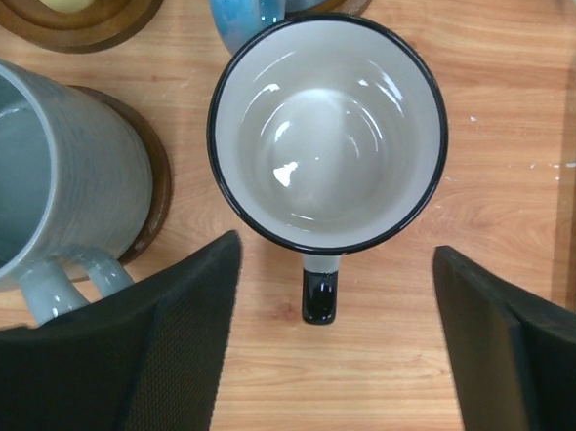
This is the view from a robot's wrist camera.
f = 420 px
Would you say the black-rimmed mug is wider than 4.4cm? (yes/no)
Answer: yes
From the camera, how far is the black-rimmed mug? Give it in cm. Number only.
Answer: 17.3
